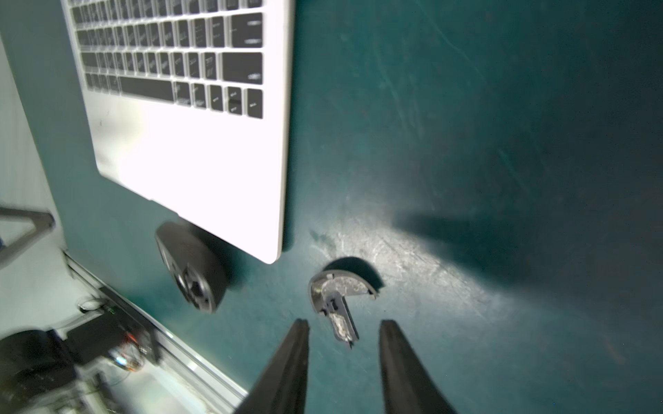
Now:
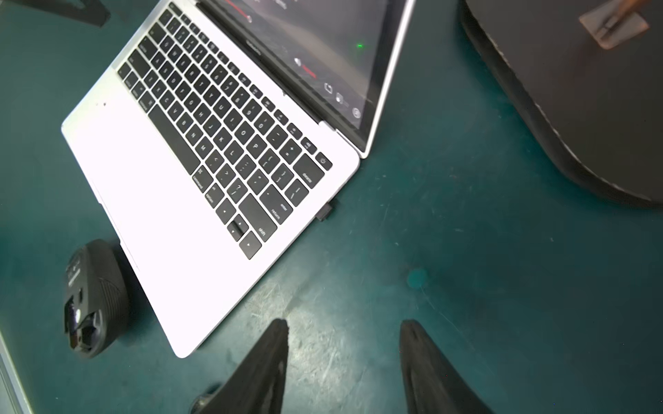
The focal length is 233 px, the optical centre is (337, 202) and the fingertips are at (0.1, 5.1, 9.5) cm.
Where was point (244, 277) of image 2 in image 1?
[270, 141]
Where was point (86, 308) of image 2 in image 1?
[179, 270]
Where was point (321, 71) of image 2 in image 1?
out of view
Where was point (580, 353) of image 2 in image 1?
out of view
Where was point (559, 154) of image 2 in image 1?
out of view
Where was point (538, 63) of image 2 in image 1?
out of view
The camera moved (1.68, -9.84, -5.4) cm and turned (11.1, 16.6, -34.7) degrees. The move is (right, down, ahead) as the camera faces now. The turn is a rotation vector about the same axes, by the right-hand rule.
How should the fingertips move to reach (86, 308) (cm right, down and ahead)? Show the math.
In image 1: (179, 270)
Lens distortion: small
Corrected for the turn = (179, 270) rotated by (-11.1, -16.6, 34.7) degrees = (11, 180)
Shift in y = 180 - 308 = -128 px
Pixels from centre = 180 - 202 = -22 px
Depth = (focal length · move down - pixels from centre · move ahead) / shift = (233 · (-9.84) - (-22) · (-5.4)) / (-128) = (-2292.72 - 118.8) / (-128) = -2411.52 / (-128) = 18.8 cm
Right of the camera ≈ -20.4 cm
Down from the camera ≈ 8.0 cm
Offset = (right, down, depth) - fingertips = (-20.4, 8.0, 18.8) - (0.1, 5.1, 9.5) = (-20.5, 2.9, 9.3) cm
Is that point where the fingertips would close? no
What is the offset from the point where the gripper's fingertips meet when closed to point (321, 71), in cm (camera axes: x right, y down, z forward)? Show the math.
In image 1: out of view, so can't triangulate
Estimated depth ≈ 16.3 cm
Right of the camera ≈ -1.1 cm
Down from the camera ≈ -8.6 cm
Offset = (right, down, depth) - fingertips = (-1.1, -8.6, 16.3) - (0.1, 5.1, 9.5) = (-1.2, -13.7, 6.8) cm
Is that point where the fingertips would close? no
